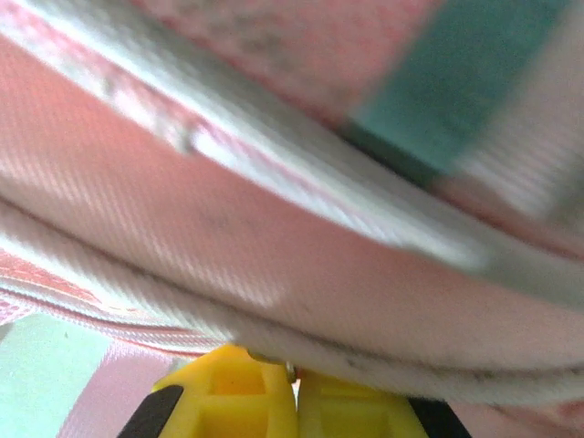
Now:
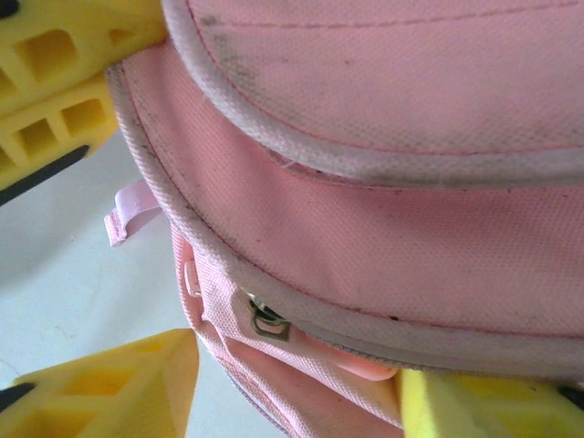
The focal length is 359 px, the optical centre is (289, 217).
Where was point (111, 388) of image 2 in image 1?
on the gripper
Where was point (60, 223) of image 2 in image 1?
out of view
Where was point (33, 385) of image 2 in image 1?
on the gripper
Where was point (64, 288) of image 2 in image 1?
out of view
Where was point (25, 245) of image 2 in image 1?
out of view
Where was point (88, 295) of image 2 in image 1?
out of view
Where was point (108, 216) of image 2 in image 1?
out of view
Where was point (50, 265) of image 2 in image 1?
out of view
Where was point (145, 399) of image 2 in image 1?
on the gripper
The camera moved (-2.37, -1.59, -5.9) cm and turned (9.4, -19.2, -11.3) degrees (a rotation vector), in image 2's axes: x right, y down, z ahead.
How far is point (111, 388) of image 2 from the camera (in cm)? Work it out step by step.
Match in image 1: it moves with the camera, so can't triangulate
Estimated depth ≈ 7.3 cm
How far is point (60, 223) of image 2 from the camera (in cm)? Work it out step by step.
Match in image 1: out of view, so can't triangulate
Estimated depth ≈ 28.6 cm
